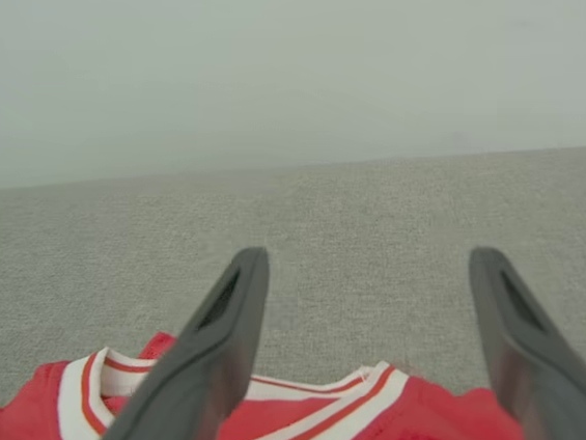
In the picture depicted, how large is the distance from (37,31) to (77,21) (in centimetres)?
5.2

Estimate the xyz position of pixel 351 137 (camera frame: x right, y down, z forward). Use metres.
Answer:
(0.071, -0.101, 0.619)

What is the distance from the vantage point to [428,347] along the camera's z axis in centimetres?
25.4

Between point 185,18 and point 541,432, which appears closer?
point 541,432

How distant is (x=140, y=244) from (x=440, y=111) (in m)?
0.376

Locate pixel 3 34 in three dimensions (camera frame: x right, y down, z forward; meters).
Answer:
(-0.327, -0.211, 0.622)

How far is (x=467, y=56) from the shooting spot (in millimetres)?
544

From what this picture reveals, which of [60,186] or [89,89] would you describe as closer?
[60,186]

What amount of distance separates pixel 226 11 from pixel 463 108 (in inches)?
11.19

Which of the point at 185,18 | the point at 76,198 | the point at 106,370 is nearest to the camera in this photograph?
the point at 106,370

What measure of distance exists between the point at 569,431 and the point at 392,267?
247 millimetres

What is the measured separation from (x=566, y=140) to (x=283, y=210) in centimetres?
39.3

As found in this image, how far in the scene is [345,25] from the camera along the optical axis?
54.9 centimetres

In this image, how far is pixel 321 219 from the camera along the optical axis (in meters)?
0.369

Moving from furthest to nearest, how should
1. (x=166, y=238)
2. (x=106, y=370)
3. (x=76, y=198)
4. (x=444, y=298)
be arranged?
(x=76, y=198)
(x=166, y=238)
(x=444, y=298)
(x=106, y=370)

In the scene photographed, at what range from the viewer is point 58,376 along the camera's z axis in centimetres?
24.2

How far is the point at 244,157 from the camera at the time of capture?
2.154ft

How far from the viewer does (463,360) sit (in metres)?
0.242

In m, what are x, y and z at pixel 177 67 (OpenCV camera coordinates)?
(-0.130, -0.175, 0.608)

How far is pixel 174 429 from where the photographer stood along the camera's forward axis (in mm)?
71

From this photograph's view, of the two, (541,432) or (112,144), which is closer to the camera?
(541,432)

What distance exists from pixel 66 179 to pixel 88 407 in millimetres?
561

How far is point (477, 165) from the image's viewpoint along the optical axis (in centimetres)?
41.4
